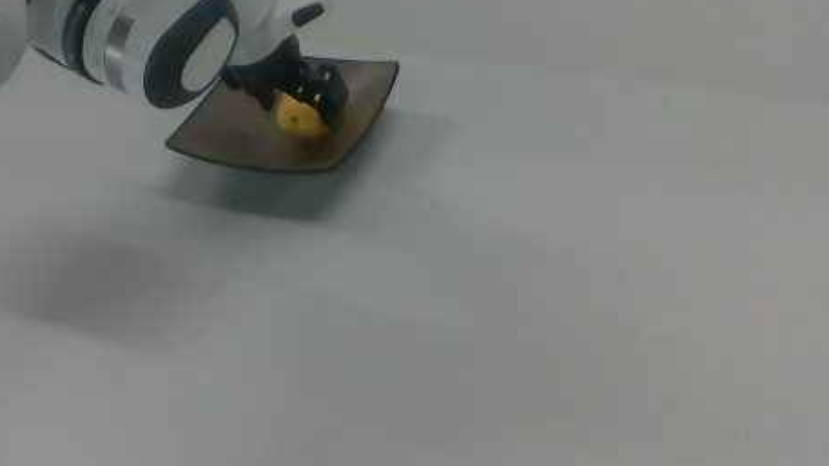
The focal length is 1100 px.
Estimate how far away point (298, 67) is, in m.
1.099
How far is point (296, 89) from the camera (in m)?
1.132
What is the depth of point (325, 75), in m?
1.098
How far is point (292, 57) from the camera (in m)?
1.084
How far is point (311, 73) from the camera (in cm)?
110.6
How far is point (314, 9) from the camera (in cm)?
103.2
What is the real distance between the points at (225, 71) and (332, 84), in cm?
12.5
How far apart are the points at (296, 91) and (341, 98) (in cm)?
4.9
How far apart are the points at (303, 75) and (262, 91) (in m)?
0.104
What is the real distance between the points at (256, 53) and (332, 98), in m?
0.118
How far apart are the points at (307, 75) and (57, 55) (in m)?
0.263
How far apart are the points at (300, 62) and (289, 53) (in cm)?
2.7
